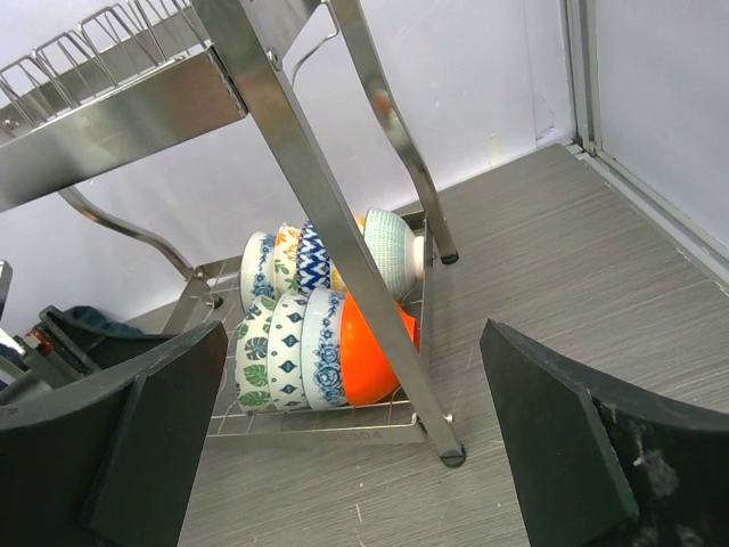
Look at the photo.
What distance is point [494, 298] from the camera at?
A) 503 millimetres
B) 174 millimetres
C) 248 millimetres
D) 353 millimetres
A) 503 millimetres
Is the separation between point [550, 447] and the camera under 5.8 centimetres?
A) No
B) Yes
A) No
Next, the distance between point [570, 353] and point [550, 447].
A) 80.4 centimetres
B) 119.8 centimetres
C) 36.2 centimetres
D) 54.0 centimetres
C) 36.2 centimetres
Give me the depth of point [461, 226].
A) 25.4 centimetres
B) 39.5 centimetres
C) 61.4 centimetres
C) 61.4 centimetres
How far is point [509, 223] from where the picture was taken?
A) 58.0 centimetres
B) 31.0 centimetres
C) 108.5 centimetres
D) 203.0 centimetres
A) 58.0 centimetres
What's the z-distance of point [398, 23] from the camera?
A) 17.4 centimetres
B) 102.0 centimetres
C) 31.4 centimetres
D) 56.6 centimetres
D) 56.6 centimetres
